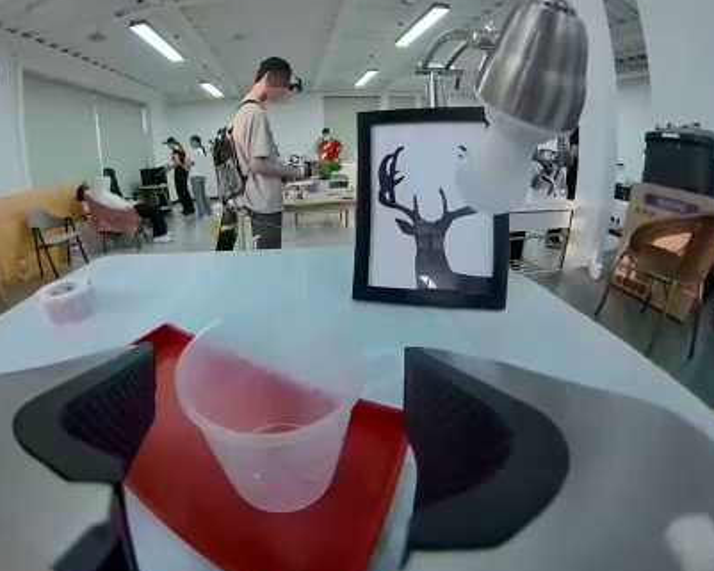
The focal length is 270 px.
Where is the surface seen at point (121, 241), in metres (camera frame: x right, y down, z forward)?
(-3.422, -0.502, 2.966)

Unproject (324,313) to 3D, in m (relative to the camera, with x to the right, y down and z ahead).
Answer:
(-0.030, 0.028, 0.265)

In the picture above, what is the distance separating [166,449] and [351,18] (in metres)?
3.696

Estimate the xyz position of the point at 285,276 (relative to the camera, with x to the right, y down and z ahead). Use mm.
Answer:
(-88, -9, 331)

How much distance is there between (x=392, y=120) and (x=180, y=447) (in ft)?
1.074

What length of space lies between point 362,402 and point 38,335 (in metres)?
0.304

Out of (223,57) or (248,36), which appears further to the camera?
(223,57)

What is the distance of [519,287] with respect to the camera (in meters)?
0.315

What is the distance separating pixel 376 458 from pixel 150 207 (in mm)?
3975

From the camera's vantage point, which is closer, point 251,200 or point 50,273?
point 251,200

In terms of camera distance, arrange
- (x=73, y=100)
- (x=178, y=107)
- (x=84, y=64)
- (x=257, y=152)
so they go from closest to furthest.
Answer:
(x=257, y=152)
(x=84, y=64)
(x=73, y=100)
(x=178, y=107)

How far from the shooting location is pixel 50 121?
5.351 ft

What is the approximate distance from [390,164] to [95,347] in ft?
1.102

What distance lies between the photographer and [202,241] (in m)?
3.102

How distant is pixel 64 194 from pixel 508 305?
4309mm

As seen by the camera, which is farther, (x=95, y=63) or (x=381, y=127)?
(x=95, y=63)

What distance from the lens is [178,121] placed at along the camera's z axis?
12.139 feet

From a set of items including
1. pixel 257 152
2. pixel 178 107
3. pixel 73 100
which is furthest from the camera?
pixel 178 107

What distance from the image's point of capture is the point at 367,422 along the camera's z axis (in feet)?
0.510

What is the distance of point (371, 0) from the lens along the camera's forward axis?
1.981 m

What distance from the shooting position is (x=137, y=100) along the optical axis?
311.4 cm

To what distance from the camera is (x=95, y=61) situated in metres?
1.747

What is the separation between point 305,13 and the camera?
82.07 inches
